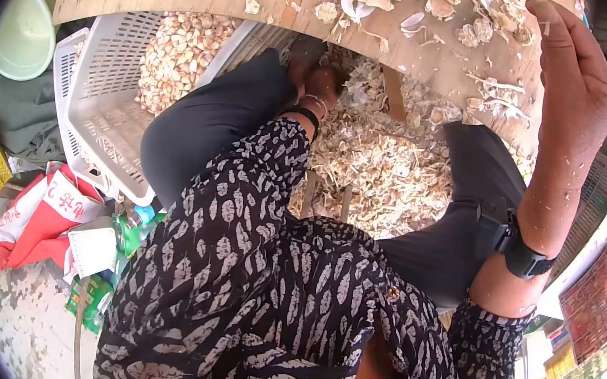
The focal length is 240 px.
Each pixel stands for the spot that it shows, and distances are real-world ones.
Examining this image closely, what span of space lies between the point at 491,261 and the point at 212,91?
0.420 metres

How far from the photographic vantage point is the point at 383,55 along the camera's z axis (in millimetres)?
169

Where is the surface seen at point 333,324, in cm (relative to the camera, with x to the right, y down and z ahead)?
(1.9, 9.1, 13.8)

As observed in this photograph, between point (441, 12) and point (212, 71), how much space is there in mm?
296

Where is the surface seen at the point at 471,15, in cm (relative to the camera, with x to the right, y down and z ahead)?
(14.8, -15.7, 12.4)

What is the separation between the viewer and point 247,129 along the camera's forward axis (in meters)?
0.298

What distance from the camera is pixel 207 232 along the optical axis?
0.482 ft

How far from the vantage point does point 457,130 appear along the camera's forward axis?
1.211 feet

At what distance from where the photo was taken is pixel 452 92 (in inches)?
6.73

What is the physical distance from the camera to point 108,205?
772 mm

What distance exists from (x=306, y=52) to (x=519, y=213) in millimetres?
539

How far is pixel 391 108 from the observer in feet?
1.141

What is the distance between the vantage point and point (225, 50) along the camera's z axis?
0.912 ft

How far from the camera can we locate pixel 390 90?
332 mm

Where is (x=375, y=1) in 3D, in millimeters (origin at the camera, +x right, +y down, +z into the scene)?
(56, -154, 138)
